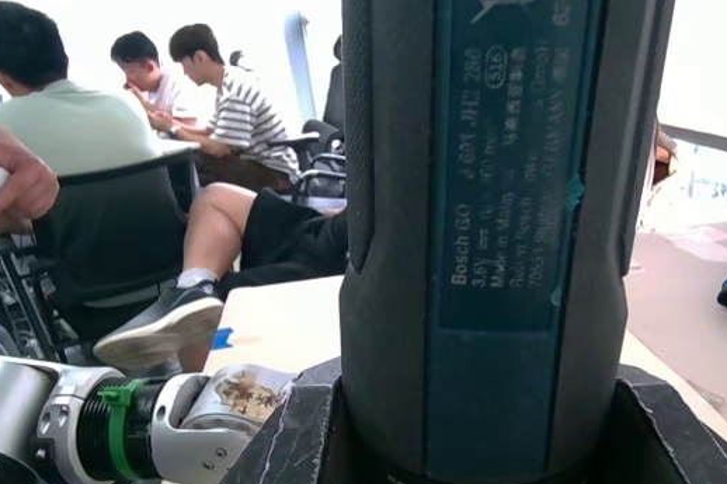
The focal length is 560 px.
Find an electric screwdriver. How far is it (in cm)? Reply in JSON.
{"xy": [501, 91], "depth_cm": 5.6}
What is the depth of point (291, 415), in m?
0.070
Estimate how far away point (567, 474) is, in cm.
7.2
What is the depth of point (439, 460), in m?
0.068
